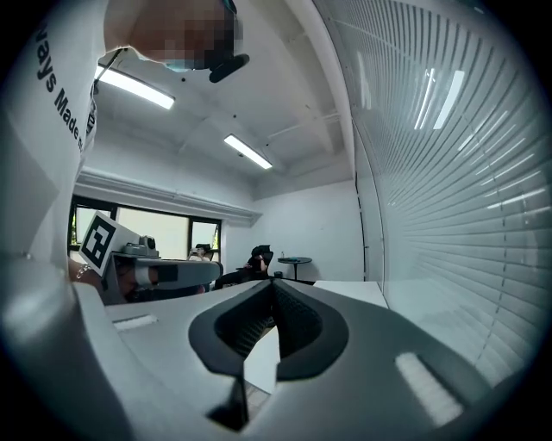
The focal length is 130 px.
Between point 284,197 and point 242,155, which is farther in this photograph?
point 284,197

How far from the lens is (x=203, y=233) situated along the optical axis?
3137mm

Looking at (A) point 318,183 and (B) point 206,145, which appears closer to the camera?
(B) point 206,145

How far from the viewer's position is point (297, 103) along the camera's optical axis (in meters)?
1.766

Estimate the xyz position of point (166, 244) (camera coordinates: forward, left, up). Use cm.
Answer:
(237.3, 242.5, -55.6)

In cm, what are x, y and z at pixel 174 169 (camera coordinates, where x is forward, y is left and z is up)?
(223.5, 210.7, 104.7)

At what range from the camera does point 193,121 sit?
1.814m

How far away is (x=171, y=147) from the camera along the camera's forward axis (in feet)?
6.950

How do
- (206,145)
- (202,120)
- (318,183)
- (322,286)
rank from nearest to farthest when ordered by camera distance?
(322,286)
(202,120)
(206,145)
(318,183)

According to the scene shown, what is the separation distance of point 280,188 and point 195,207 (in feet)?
7.757

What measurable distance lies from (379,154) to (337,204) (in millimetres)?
2330

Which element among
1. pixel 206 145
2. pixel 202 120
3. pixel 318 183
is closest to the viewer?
pixel 202 120

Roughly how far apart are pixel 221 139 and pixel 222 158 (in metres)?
0.650

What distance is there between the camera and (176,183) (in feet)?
7.498

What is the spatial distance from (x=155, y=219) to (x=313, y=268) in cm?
374.6

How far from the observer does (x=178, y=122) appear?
68.18 inches

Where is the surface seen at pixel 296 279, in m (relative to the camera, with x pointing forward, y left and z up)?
(2.883, -0.487, -1.419)

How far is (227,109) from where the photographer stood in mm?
1764

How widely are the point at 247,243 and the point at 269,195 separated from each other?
1.657 meters

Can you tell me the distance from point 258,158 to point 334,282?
2394mm

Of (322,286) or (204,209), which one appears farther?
(204,209)

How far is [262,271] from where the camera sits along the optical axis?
87.07 inches

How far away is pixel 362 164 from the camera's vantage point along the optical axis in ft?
4.189
